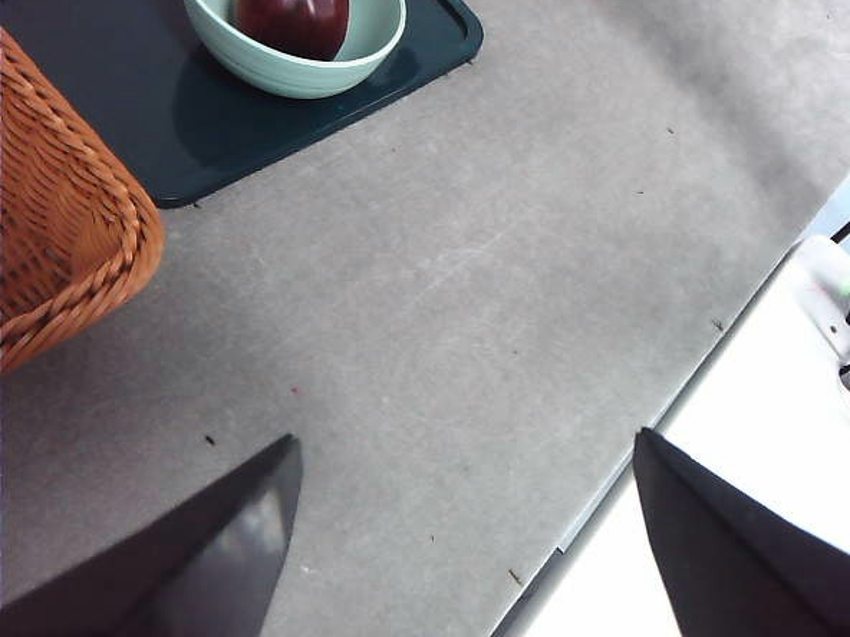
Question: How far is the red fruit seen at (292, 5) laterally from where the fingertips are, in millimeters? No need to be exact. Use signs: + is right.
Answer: -94

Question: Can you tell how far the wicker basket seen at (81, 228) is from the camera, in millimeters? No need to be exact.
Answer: 278

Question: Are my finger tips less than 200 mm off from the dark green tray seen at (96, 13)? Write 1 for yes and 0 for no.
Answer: 0

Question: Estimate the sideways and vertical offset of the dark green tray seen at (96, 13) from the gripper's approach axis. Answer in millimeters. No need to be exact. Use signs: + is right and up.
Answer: (-205, 90)

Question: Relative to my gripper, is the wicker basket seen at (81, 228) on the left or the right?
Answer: left

